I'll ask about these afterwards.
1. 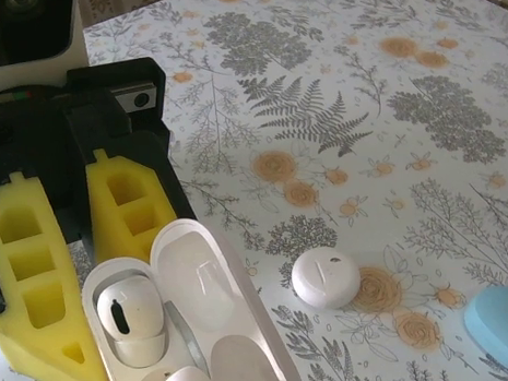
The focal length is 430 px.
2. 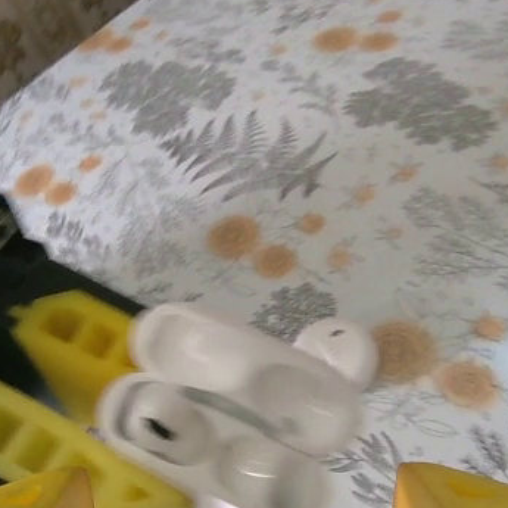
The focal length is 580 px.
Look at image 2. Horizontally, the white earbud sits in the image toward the right.
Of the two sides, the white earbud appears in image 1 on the left.
